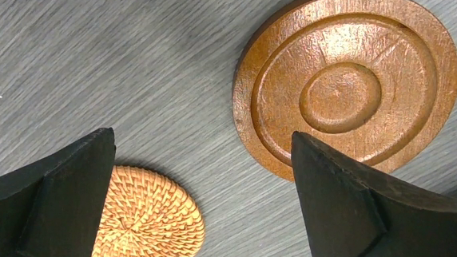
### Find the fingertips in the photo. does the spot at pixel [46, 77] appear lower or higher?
higher

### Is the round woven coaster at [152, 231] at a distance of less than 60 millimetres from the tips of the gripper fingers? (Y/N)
N

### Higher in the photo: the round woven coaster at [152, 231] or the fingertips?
the fingertips

